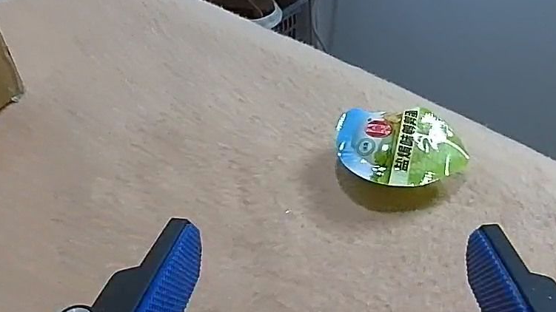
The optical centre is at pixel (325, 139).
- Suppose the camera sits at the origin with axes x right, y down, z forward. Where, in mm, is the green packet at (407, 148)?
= (30, 14, 173)
